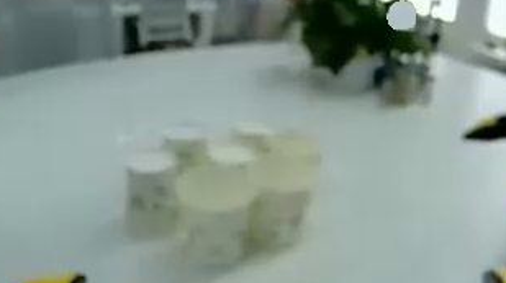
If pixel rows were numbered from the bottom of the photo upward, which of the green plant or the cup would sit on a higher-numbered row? the green plant
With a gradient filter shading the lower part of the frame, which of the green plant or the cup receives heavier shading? the cup
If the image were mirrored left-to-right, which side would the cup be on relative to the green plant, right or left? right
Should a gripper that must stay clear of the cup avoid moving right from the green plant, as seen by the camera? no
